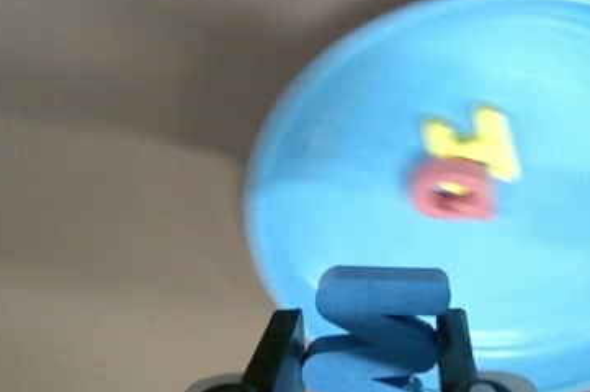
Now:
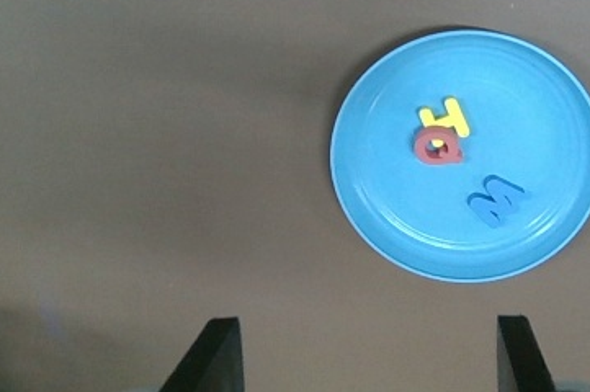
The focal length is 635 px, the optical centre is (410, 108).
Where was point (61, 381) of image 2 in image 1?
out of view
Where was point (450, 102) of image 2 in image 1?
[485, 114]
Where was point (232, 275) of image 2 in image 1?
[76, 357]
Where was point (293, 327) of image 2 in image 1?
out of view
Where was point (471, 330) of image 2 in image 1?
out of view
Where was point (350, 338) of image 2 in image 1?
out of view
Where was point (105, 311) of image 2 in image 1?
out of view
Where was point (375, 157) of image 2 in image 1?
[334, 200]
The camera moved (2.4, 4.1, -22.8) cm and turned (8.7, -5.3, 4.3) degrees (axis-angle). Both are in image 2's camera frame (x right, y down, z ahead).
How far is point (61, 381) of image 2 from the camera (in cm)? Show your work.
Same point in image 1: out of view, so can't triangulate
Depth by eye ≈ 57.7 cm
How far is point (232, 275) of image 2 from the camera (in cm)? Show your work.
Same point in image 1: (76, 357)
Lens distortion: small
With the camera's turn undone = (76, 357) rotated by (-8.7, 5.3, -4.3) degrees = (149, 486)
Disparity in y = 486 - 275 = 211 px
Pixels from centre = 486 - 108 = 378 px
Depth = (focal length · move down - pixels from centre · move ahead) / disparity = (635 · 4.1 - 378 · (-22.8)) / 211 = (2603.5 - (-8618.4)) / 211 = 11221.9 / 211 = 53.2 cm
